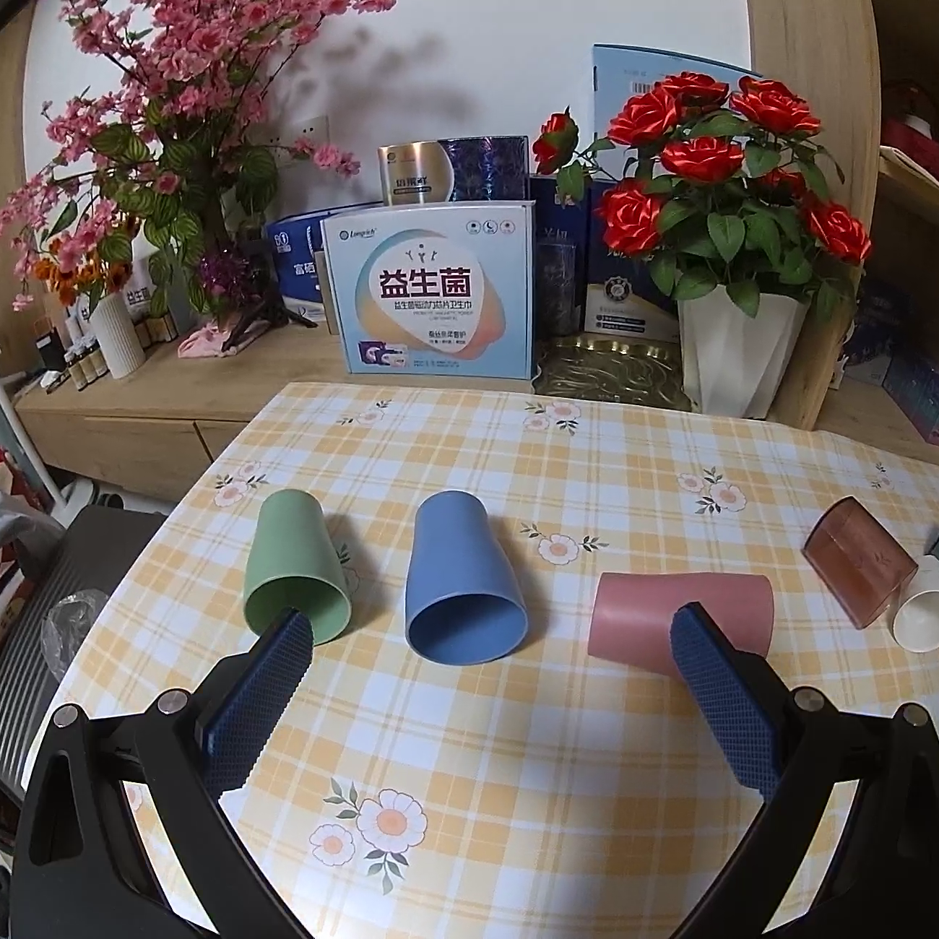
If a wiper moved rightward across the whole photo, which would it pass later, the pink cup at (636, 617) or the brown translucent cup at (857, 564)?
The brown translucent cup.
If the pink cup at (636, 617) swapped spots with whatever lies at the centre of the frame, would the centre item head right or left?
Right.
Which side of the brown translucent cup at (857, 564), left or right from the camera's view, is nearer to the blue cup at (464, 586) for a hand to reach in?
Left.
Which direction, right or left as seen by the camera, moves the blue cup at (464, 586) horizontally farther from the green cup at (294, 571)?
Right.
